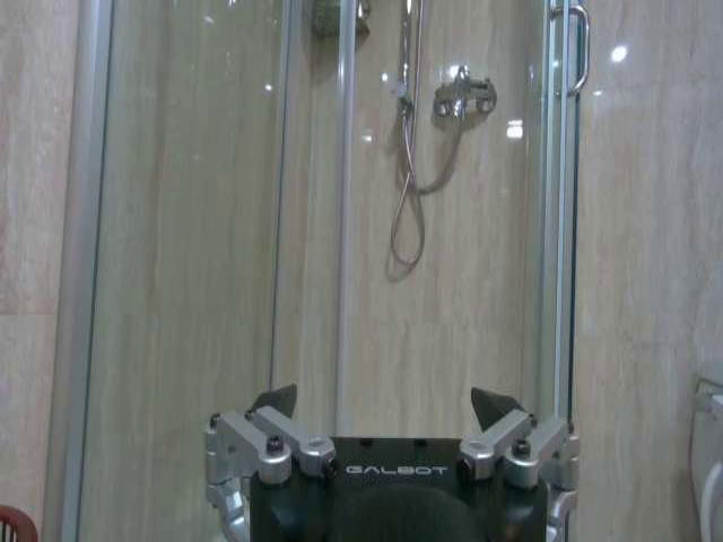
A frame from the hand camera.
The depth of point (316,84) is 1.5 meters.
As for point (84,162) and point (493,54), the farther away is point (493,54).
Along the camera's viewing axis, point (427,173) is 1.3 meters out.
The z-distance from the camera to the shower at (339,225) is 0.6 meters.
